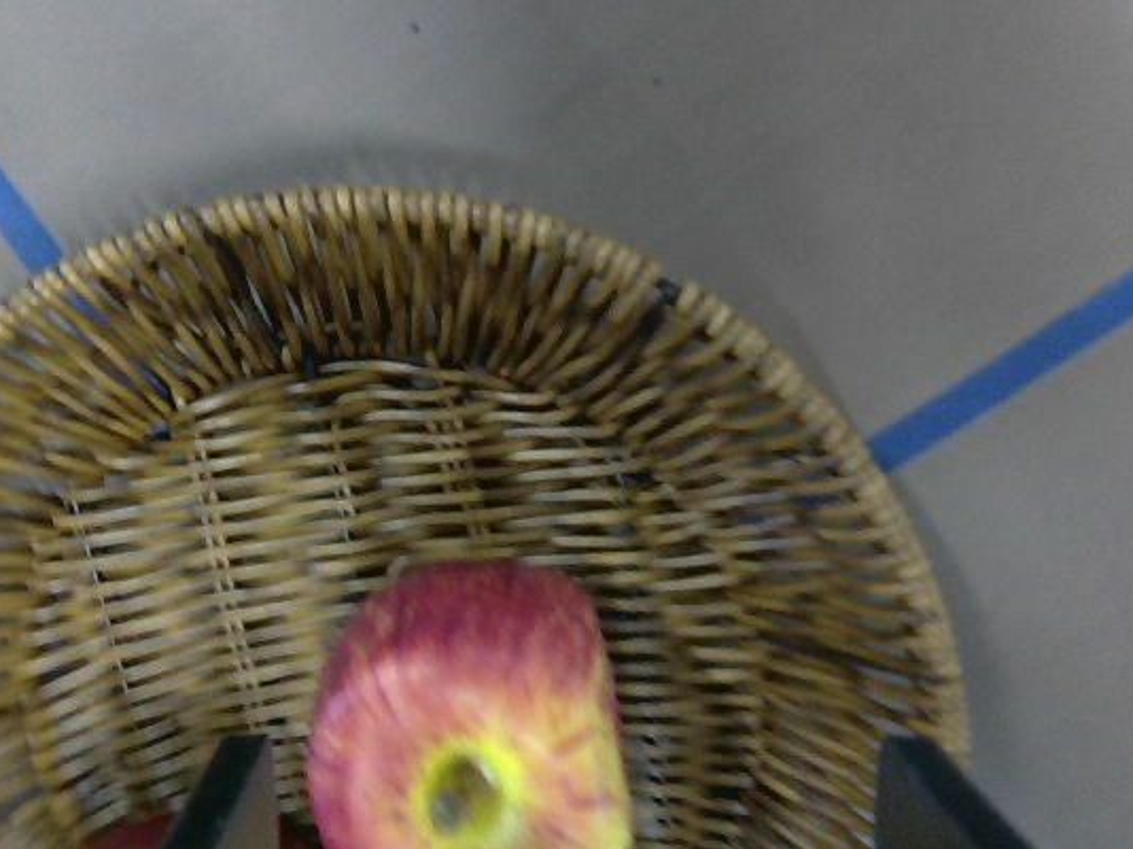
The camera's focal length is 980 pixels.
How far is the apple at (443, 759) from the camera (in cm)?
18.2
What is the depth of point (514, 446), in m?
0.228
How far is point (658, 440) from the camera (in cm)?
22.1
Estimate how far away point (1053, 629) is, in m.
0.239
